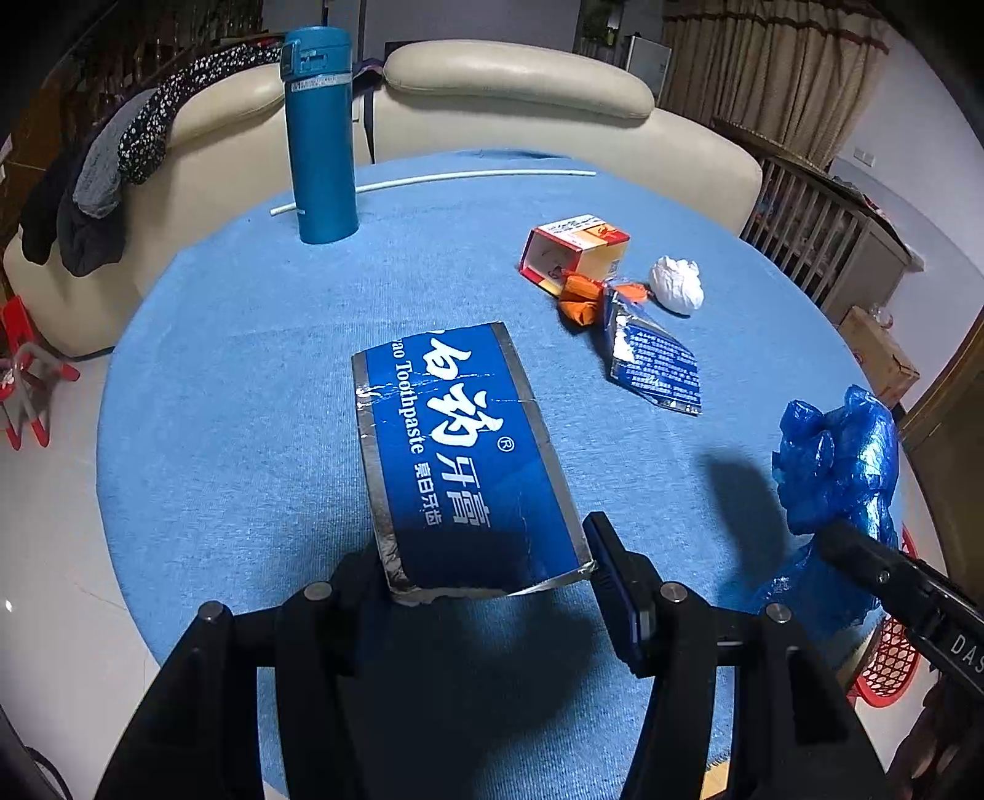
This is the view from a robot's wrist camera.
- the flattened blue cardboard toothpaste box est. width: 5.3 centimetres
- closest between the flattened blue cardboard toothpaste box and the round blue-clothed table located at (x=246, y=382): the flattened blue cardboard toothpaste box
